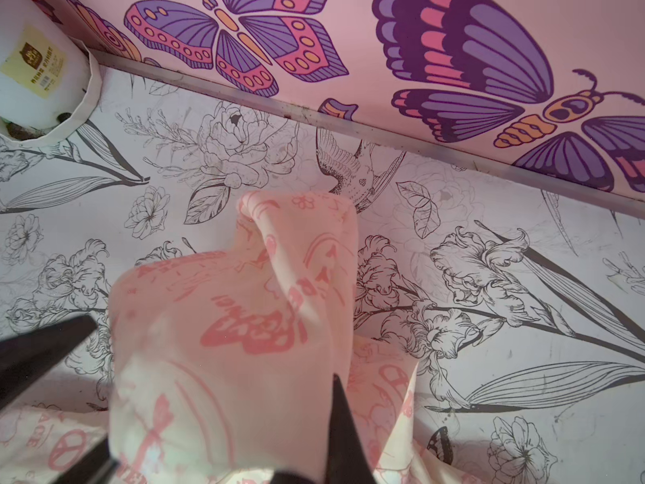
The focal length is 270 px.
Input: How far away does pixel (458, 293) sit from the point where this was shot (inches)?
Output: Roughly 11.1 in from the viewpoint.
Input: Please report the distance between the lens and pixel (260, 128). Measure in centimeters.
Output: About 34.5 cm from the camera.
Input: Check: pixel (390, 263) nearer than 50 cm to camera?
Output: Yes
